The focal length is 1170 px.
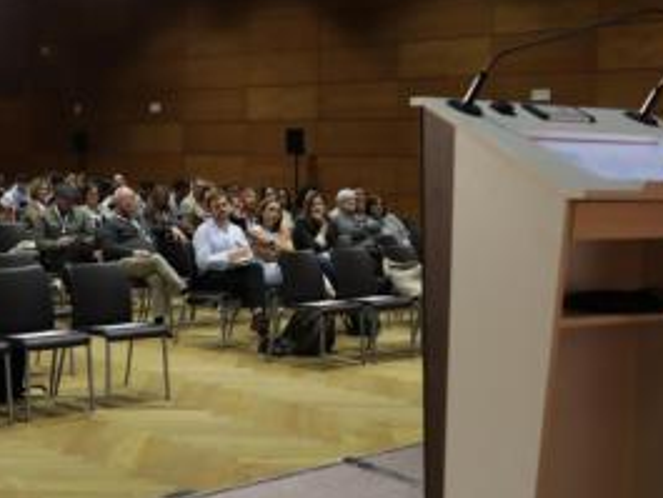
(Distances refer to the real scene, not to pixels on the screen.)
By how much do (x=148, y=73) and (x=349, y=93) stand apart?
3917 mm

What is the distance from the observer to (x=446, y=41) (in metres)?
13.8

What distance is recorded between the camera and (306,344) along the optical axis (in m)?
8.08

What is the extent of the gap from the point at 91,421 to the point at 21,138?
13883 mm

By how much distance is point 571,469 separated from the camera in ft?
7.92

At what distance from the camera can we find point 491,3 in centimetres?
1338

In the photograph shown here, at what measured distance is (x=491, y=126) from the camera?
2094 millimetres

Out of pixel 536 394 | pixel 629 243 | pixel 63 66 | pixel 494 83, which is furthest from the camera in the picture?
pixel 63 66

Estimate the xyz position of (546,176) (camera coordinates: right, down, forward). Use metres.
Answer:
(0.35, -0.12, 1.94)

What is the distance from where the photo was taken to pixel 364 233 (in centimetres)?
962

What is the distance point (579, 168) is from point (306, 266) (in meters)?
5.70

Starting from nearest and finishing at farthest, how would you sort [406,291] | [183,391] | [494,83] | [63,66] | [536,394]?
[536,394], [183,391], [406,291], [494,83], [63,66]

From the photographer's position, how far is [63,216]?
457 inches

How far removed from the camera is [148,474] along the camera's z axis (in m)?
4.97

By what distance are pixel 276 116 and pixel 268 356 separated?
26.3 feet

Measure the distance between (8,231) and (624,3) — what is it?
6729mm

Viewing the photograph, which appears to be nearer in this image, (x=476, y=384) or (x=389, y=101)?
(x=476, y=384)

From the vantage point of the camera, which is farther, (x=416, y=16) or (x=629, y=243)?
(x=416, y=16)

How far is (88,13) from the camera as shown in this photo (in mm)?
18021

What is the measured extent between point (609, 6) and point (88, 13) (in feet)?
29.1

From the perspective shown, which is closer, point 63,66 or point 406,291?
point 406,291

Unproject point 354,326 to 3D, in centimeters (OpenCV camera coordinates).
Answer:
(17, 61, 926)

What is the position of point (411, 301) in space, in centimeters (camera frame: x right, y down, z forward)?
(55, 36, 806)
